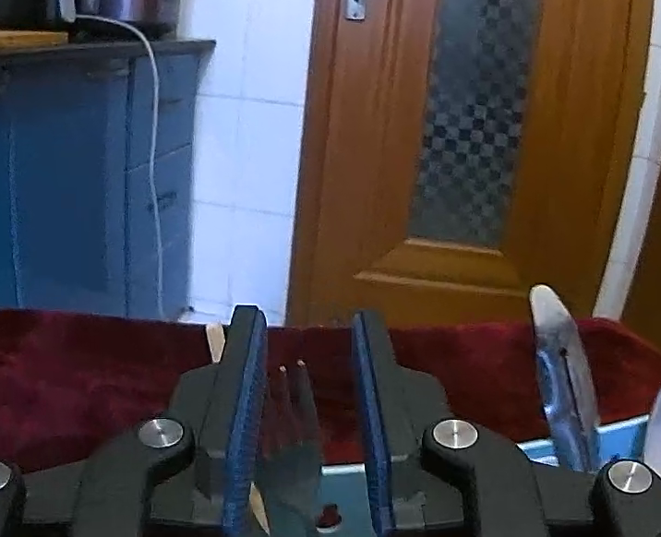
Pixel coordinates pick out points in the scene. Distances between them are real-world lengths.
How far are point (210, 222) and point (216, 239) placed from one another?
51 millimetres

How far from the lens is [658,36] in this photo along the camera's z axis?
120.2cm

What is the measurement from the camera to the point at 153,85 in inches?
43.81

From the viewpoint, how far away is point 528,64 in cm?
128.8

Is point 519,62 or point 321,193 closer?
point 519,62

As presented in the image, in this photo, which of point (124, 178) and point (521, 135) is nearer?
point (124, 178)

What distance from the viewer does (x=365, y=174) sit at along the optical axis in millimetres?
1432

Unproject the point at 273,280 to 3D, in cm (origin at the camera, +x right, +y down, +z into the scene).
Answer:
(-16.0, 3.7, 161.1)

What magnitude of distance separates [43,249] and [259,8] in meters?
0.844

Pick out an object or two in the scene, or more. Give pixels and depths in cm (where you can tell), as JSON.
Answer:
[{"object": "dark red cloth", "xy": [69, 375], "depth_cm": 36.3}, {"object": "fork", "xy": [291, 431]}]

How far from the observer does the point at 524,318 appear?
152.4 cm

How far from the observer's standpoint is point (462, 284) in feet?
4.969

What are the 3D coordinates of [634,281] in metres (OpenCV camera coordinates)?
(0.771, 0.059, 1.308)

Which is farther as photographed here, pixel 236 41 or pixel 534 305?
pixel 236 41

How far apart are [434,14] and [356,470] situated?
4.238 ft

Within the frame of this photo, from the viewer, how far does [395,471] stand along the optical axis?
7.9cm

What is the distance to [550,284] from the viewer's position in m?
1.490

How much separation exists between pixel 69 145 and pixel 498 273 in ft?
3.648
